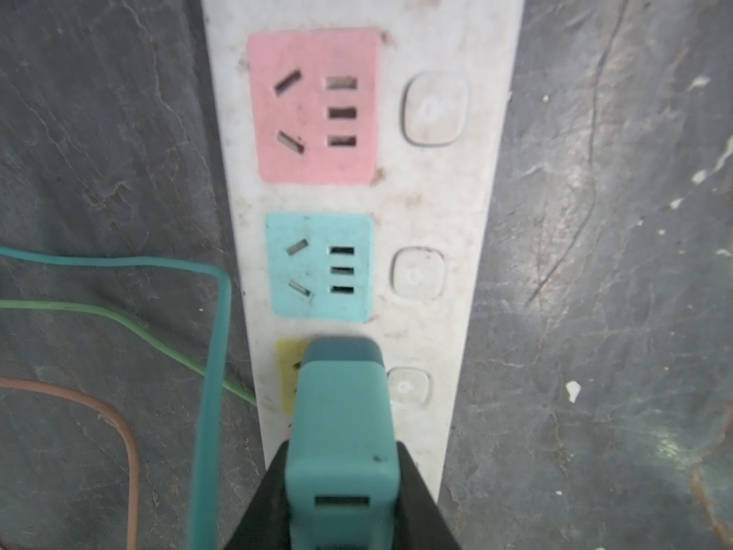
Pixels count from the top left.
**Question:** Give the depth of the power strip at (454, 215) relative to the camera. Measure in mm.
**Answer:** 90

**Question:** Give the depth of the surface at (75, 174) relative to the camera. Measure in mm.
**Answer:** 119

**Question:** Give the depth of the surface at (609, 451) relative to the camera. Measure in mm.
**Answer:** 158

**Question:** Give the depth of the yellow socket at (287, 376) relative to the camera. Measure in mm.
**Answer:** 114

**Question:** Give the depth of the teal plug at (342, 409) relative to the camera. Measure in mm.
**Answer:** 77

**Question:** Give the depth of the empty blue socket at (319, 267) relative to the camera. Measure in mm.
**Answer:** 97

